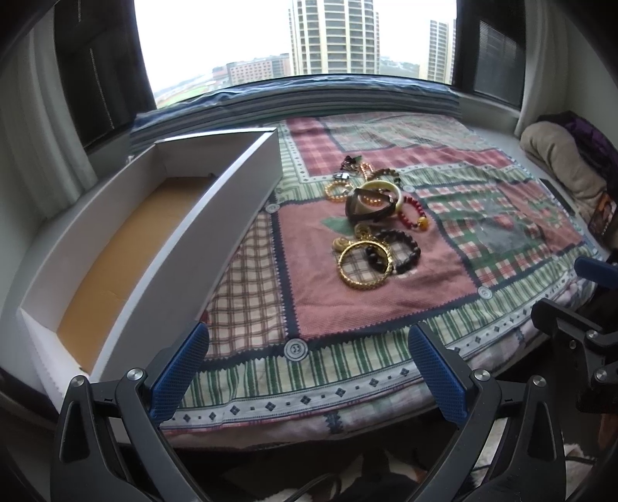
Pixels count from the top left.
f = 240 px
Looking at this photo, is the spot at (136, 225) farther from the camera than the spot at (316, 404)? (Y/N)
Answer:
Y.
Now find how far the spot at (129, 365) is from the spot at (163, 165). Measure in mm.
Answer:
486 mm.
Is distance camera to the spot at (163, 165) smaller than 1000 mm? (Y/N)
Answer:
Y.
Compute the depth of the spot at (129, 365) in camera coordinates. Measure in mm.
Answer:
149 mm.
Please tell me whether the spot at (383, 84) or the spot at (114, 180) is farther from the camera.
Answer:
The spot at (383, 84).
